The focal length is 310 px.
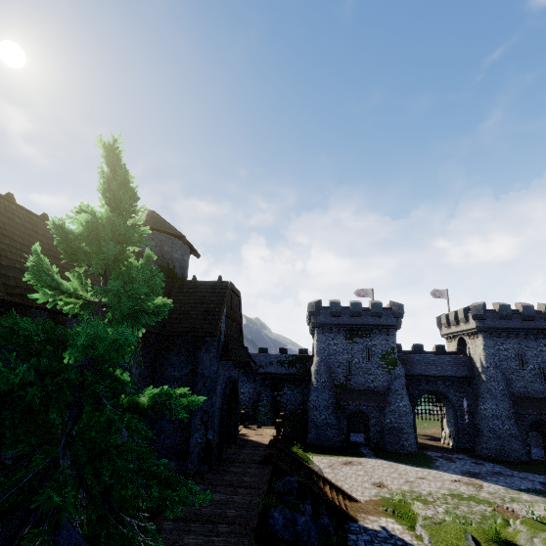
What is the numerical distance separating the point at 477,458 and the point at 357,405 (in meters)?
13.2

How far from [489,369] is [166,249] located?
128 ft

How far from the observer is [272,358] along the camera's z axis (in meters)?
41.8

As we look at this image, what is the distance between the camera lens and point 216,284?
17.3 metres

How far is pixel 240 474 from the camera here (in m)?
13.0

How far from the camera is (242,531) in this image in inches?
335

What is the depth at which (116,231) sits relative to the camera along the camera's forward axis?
6294mm

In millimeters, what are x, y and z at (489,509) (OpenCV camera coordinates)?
(14144, 15517, 19838)

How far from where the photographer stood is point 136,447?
719 centimetres

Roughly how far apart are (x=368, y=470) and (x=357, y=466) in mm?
1191

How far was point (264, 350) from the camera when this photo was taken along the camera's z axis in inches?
1823

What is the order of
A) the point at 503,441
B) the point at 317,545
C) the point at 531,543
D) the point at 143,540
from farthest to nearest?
the point at 503,441, the point at 531,543, the point at 317,545, the point at 143,540

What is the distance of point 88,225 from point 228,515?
372 inches

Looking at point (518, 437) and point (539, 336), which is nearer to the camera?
point (518, 437)

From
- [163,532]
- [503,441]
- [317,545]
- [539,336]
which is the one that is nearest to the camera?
[163,532]

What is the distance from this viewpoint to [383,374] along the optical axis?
37.6 metres

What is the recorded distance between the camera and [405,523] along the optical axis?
13.5 m

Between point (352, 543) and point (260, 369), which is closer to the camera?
point (352, 543)

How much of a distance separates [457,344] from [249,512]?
43.3 m

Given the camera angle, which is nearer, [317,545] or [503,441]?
[317,545]

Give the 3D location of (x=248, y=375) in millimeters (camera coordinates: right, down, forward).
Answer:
(-3376, 14003, 41490)

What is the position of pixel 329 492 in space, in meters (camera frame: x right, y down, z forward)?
(2.84, 11.15, 15.24)

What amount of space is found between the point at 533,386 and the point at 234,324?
3799 cm
